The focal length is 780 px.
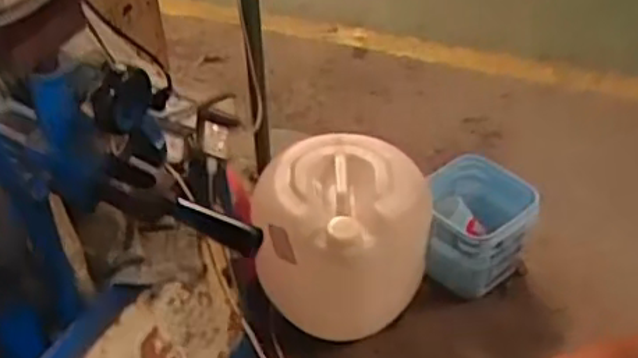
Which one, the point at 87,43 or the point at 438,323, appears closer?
the point at 87,43

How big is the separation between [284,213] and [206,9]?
1.196 metres

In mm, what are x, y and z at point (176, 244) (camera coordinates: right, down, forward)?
(-187, 86, 1004)

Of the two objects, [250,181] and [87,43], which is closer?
[87,43]

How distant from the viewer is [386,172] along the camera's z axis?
5.075 ft

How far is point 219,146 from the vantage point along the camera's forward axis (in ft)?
3.375

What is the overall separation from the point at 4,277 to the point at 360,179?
78.5 cm

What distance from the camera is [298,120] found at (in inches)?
87.10

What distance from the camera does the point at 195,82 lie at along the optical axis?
240.2 cm

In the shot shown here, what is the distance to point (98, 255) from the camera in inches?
36.52

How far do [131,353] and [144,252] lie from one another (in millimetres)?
136

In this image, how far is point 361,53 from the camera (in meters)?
2.443

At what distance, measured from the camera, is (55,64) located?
60.8 centimetres

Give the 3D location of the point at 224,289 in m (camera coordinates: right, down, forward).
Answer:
(-0.141, 0.165, 1.152)

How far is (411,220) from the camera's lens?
1529 millimetres

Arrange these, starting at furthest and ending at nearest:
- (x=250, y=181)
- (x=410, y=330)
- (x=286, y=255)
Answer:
1. (x=250, y=181)
2. (x=410, y=330)
3. (x=286, y=255)

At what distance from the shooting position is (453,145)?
7.223ft

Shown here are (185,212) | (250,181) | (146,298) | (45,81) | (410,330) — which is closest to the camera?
(45,81)

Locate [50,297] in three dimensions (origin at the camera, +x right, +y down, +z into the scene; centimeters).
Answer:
(-32.3, 14.2, 90.8)

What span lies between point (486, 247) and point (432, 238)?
130 mm

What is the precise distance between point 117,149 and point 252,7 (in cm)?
69.4

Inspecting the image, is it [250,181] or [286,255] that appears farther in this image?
[250,181]

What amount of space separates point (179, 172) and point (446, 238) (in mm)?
742
